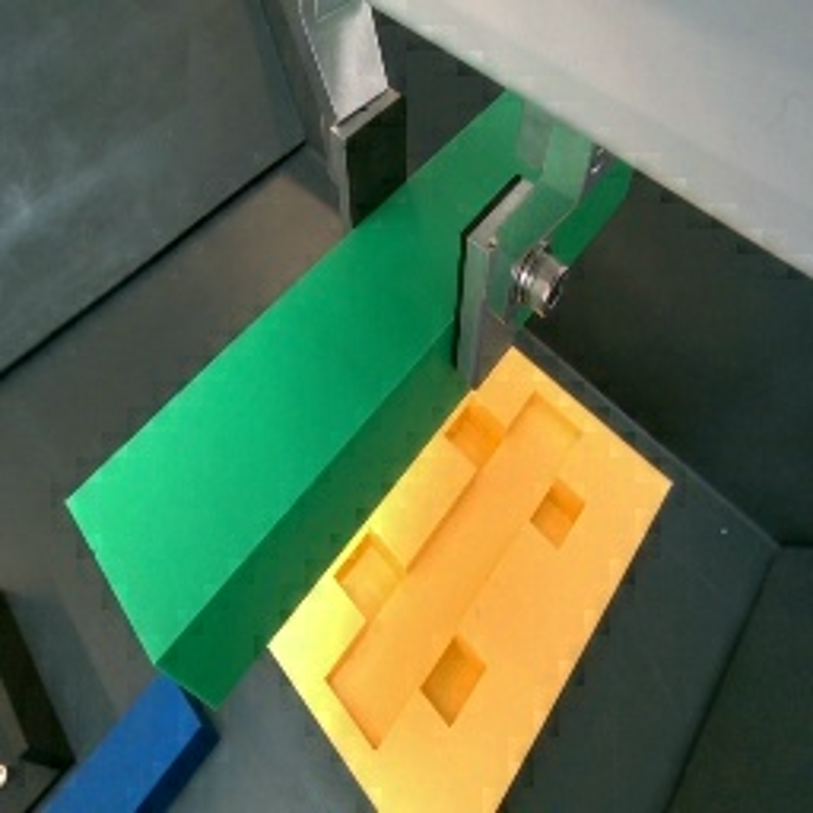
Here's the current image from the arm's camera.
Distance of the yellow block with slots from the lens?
approx. 11.2in
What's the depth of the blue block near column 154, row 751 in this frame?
approx. 10.7in
